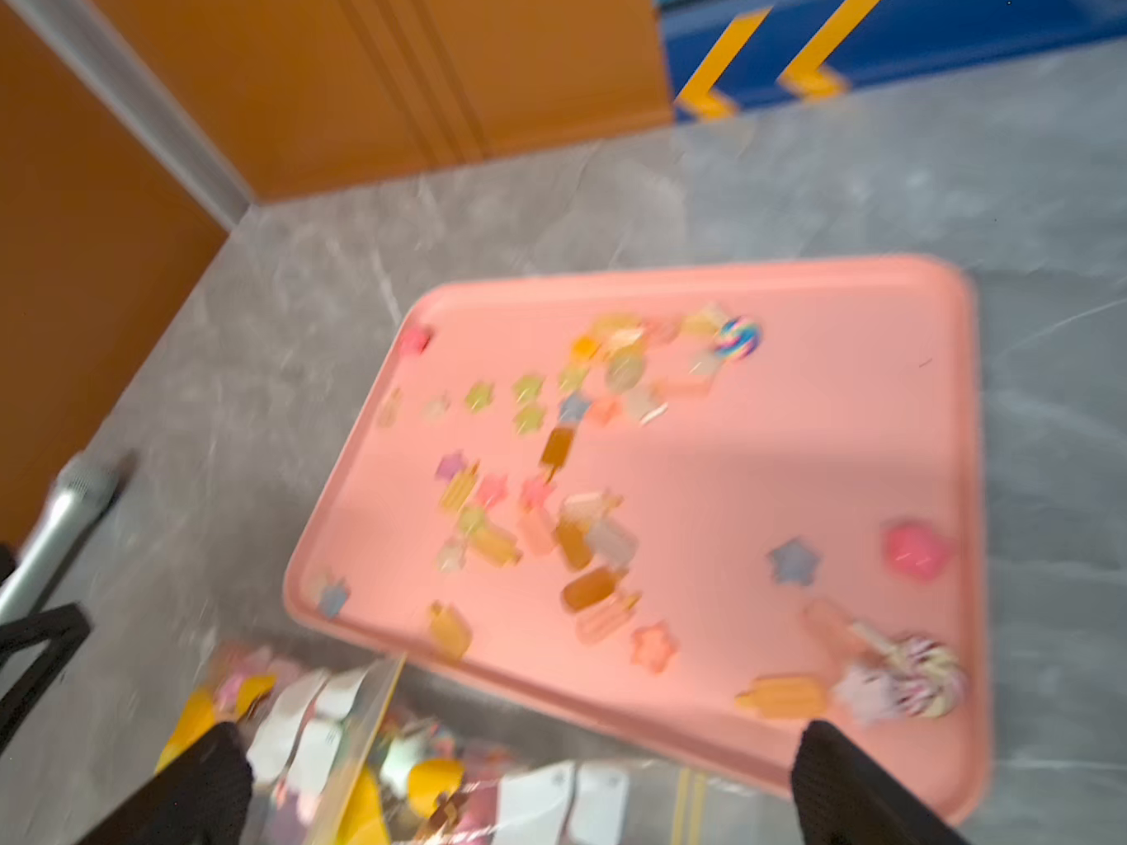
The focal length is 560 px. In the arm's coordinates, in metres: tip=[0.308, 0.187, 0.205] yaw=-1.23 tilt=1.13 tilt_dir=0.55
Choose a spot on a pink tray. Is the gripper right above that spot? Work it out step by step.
Pink tray: at (825, 445)
Spot straight below the gripper: (683, 813)
Offset right in the image: about 0.092 m
Offset up in the image: about 0.152 m
Image right, in the arm's axes = (cos(yaw), sin(yaw)) = (cos(-1.23), sin(-1.23)) = (0.334, -0.942)
Image up, in the arm's axes = (-sin(yaw), cos(yaw)) = (0.942, 0.334)
Move = offset right * image right + offset up * image up = 0.092 * (0.334, -0.942) + 0.152 * (0.942, 0.334) = (0.174, -0.036) m
New position = tip + move = (0.308, 0.187) + (0.174, -0.036) = (0.482, 0.151) m
Distance to move = sqrt(0.174^2 + (-0.036)^2) = 0.178 m
Lined up (within 0.02 m)? 0.178 >= 0.02, so no
